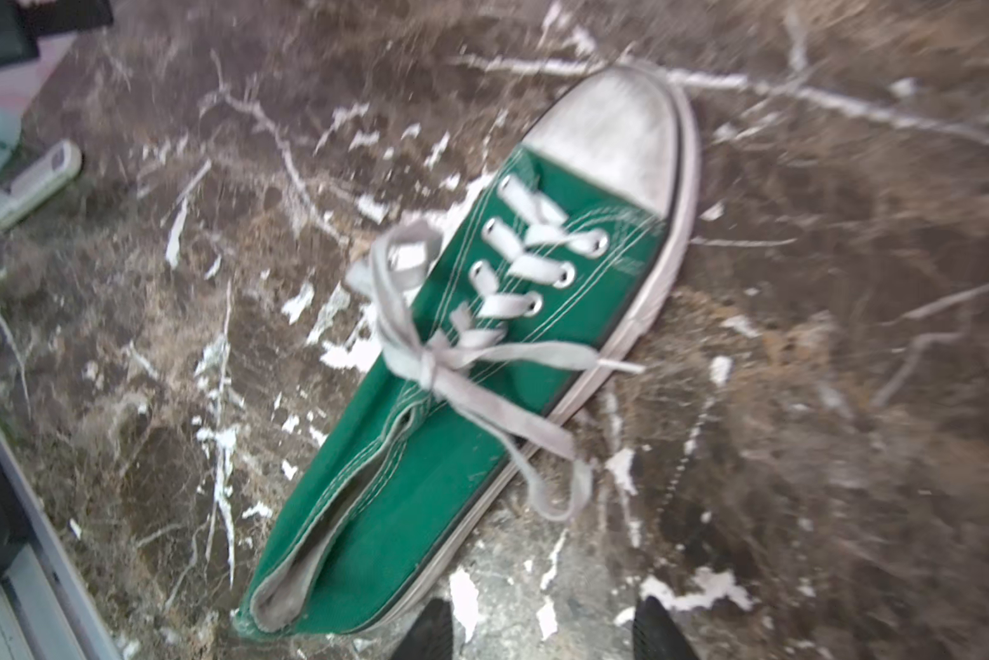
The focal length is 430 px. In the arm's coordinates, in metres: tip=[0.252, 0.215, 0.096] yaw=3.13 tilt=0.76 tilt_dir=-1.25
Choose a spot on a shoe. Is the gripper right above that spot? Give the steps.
Shoe: at (545, 288)
Spot straight below the gripper: (599, 561)
Error right in the image ≈ -0.013 m
Error up in the image ≈ 0.101 m
Image right, in the arm's axes = (cos(yaw), sin(yaw)) = (cos(3.13), sin(3.13)) = (-1.000, 0.012)
Image up, in the arm's axes = (-sin(yaw), cos(yaw)) = (-0.012, -1.000)
Move = error right · image right + error up · image up = -0.013 · (-1.000, 0.012) + 0.101 · (-0.012, -1.000) = (0.012, -0.101) m
Target = tip + move = (0.252, 0.215) + (0.012, -0.101) = (0.264, 0.114) m
Distance to move = √(0.012² + (-0.101)²) = 0.102 m
Lined up (within 0.02 m)? 0.102 ≥ 0.02, so no
